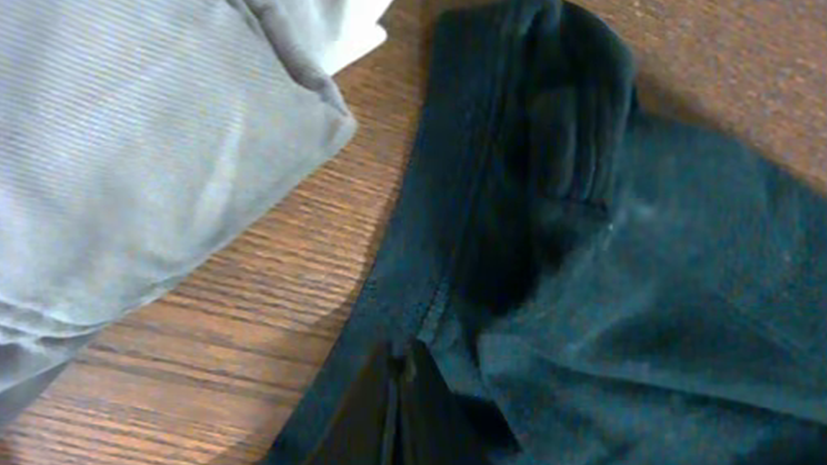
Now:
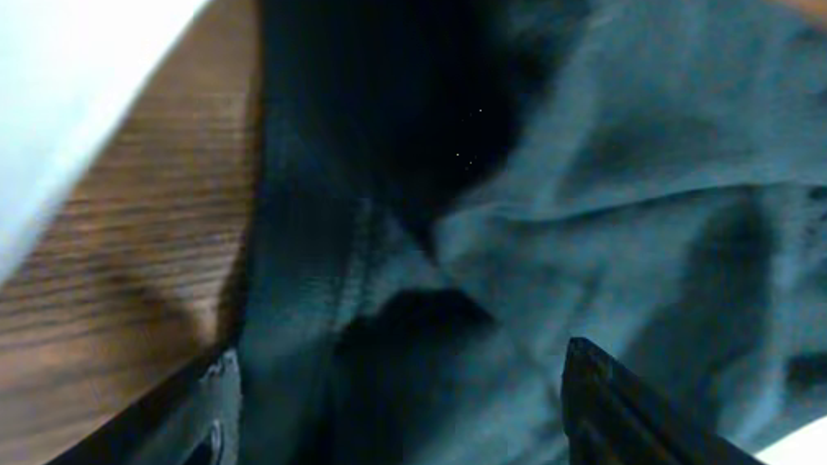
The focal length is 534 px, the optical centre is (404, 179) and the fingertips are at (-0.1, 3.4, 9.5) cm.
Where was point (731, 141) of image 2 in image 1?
[800, 373]
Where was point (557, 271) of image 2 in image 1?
[586, 424]
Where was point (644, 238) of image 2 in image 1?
[688, 431]
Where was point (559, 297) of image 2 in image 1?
[581, 447]
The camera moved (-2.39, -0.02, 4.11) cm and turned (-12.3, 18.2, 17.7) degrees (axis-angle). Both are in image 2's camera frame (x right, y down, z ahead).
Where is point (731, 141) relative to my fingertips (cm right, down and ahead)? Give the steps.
Match in image 1: (800, 373)
Lens distortion: small
Corrected for the turn = (800, 373) rotated by (12.3, -18.2, -17.7) degrees = (591, 151)
Disparity in x = 591 - 731 = -140 px
Pixels from centre = 591 - 404 = 187 px
Depth = (focal length · move right - pixels from centre · move ahead) / disparity = (534 · (-2.39) - 187 · 4.11) / (-140) = (-1276.26 - 768.57) / (-140) = -2044.83 / (-140) = 14.6 cm
Right of the camera = (x - centre x) · depth / focal length = (731 - 404) · 14.6 / 534 = 8.9 cm
Down from the camera = (y - centre y) · depth / focal length = (141 - 179) · 14.6 / 534 = -1.0 cm
From the fingertips = (right, down, depth) - fingertips = (8.9, -1.0, 14.6) - (-0.1, 3.4, 9.5) = (9.0, -4.4, 5.1) cm
Would closing now pinch that exact spot? no
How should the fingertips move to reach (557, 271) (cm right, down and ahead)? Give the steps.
Match in image 1: (586, 424)
Lens distortion: small
Corrected for the turn = (586, 424) rotated by (12.3, -18.2, -17.7) degrees = (447, 252)
Disparity in x = 447 - 557 = -110 px
Pixels from centre = 447 - 404 = 43 px
Depth = (focal length · move right - pixels from centre · move ahead) / disparity = (534 · (-2.39) - 43 · 4.11) / (-110) = (-1276.26 - 176.73) / (-110) = -1452.99 / (-110) = 13.2 cm
Right of the camera = (x - centre x) · depth / focal length = (557 - 404) · 13.2 / 534 = 3.8 cm
Down from the camera = (y - centre y) · depth / focal length = (271 - 179) · 13.2 / 534 = 2.3 cm
From the fingertips = (right, down, depth) - fingertips = (3.8, 2.3, 13.2) - (-0.1, 3.4, 9.5) = (3.9, -1.1, 3.7) cm
Would closing now pinch that exact spot? no
